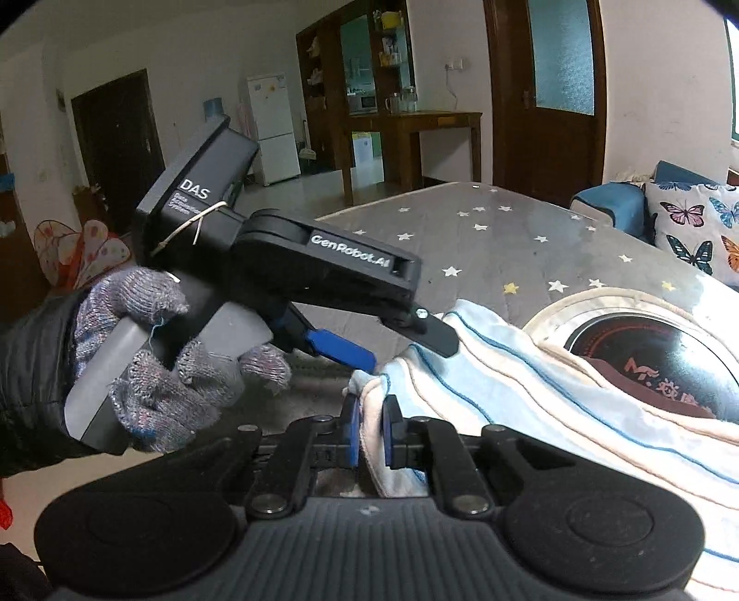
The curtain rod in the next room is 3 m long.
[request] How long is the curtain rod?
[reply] 3 m
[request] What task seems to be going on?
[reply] Handling or folding a cloth
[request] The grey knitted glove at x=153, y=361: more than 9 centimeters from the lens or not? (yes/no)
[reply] Yes
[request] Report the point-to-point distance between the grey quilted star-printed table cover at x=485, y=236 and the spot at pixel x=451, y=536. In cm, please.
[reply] About 48.1 centimeters
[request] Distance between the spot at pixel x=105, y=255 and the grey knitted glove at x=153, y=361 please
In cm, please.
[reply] About 318.8 centimeters
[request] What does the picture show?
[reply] A gloved hand holds a black gripper device near a striped cloth on a grey star-patterned surface, with a room behind.
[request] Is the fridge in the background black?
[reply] No, the fridge is white.
